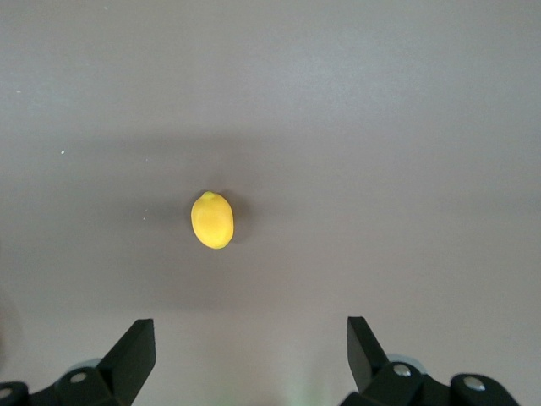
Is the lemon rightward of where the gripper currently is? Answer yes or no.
No.

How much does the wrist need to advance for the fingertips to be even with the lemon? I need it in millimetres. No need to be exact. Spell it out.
Three hundred twenty-two millimetres.

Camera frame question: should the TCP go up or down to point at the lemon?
Up.

